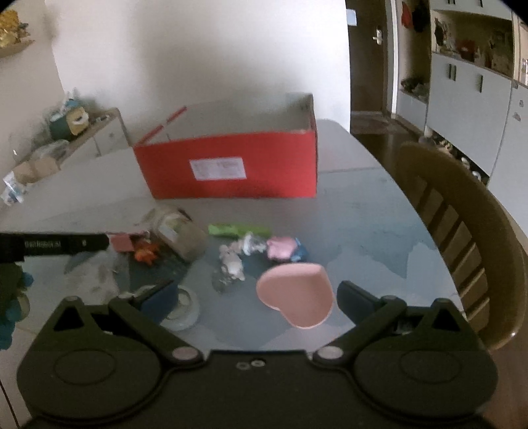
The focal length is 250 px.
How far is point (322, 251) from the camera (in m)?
0.269
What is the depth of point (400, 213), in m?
0.296
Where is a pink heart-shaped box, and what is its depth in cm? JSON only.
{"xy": [295, 299], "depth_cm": 21.1}
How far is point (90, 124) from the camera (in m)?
0.983
